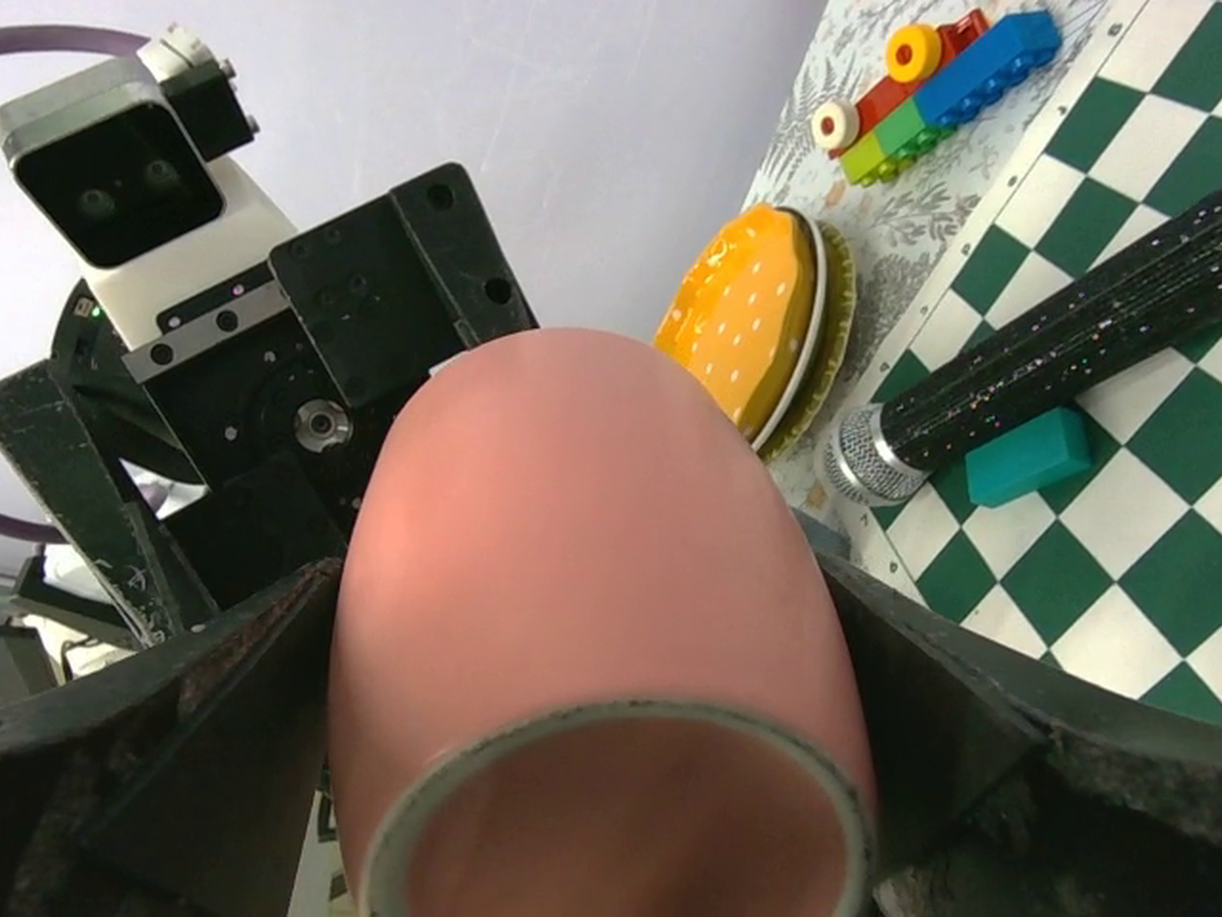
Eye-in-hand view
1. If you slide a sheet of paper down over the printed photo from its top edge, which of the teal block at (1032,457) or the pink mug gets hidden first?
the teal block
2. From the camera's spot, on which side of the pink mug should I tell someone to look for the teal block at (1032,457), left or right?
right
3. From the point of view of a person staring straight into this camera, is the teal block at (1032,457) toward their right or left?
left
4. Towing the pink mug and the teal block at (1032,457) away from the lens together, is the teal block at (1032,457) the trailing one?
no
